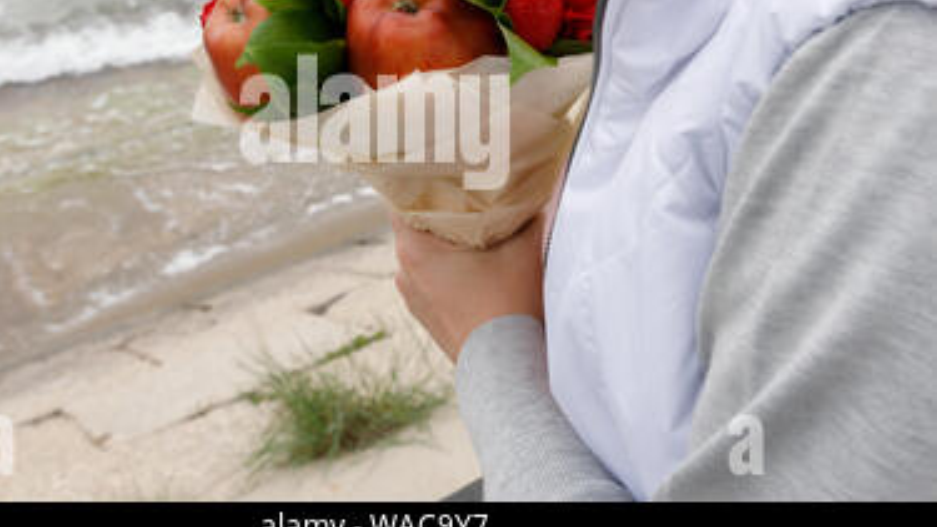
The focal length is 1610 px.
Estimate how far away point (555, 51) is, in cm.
77.7
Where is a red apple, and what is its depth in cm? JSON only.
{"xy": [416, 28], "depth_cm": 75.6}
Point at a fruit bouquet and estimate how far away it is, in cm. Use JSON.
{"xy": [431, 28], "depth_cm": 76.3}
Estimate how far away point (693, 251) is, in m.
0.599
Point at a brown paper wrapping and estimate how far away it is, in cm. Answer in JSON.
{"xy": [428, 178], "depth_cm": 84.0}
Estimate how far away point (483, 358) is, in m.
0.817
